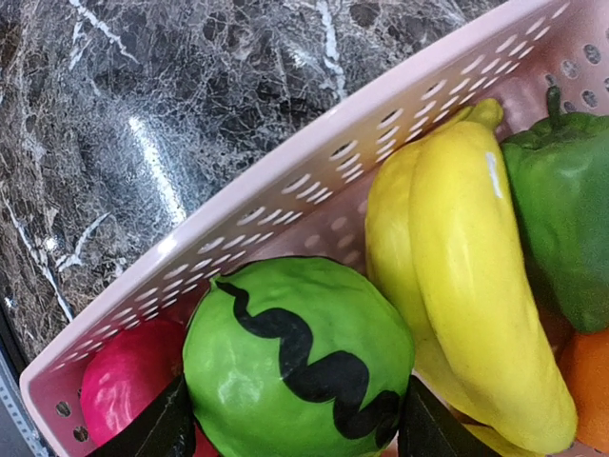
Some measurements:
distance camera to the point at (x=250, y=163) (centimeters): 15.9
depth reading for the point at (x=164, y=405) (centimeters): 7.3
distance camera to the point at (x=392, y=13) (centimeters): 13.9
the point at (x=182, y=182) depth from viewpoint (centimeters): 16.8
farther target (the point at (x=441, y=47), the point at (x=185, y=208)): point at (x=185, y=208)
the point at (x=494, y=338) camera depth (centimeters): 7.8
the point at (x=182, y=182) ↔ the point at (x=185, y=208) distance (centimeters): 1.4
